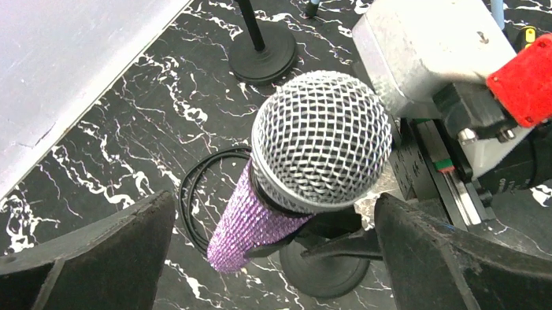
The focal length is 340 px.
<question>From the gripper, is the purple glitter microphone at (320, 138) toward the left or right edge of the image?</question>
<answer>Right.</answer>
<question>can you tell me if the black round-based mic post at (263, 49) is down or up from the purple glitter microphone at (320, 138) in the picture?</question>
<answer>Up.</answer>
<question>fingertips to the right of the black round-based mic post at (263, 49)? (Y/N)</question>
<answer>Y.</answer>
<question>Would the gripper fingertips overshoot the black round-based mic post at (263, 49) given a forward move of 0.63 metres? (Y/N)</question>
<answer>Y.</answer>
